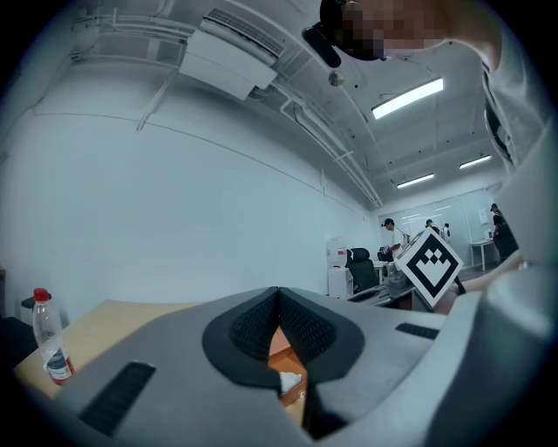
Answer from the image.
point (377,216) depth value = 4.91 m
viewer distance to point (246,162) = 1.38 m
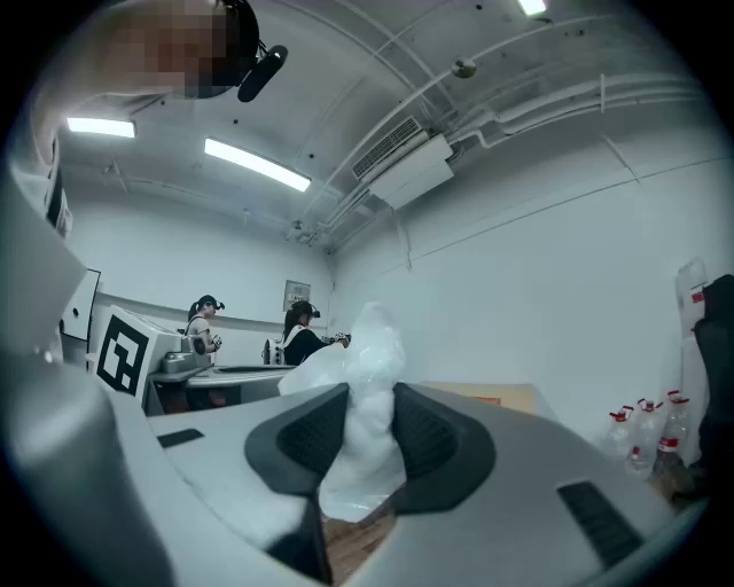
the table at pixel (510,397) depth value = 0.84 m
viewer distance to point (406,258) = 2.19 m
